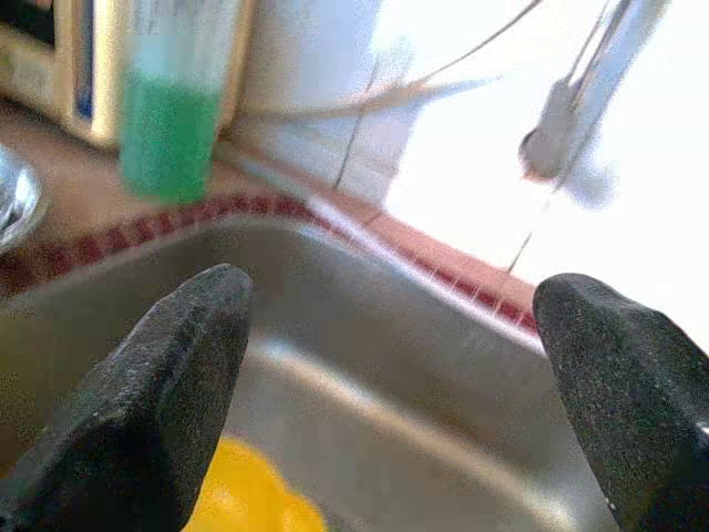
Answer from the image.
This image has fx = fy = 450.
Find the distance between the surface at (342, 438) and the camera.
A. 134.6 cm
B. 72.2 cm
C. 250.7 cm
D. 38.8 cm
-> D
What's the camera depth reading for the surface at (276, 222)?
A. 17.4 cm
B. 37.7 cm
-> B
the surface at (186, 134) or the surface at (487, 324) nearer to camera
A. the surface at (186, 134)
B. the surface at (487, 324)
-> A
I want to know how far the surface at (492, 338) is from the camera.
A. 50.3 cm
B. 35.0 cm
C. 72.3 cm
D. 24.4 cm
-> B
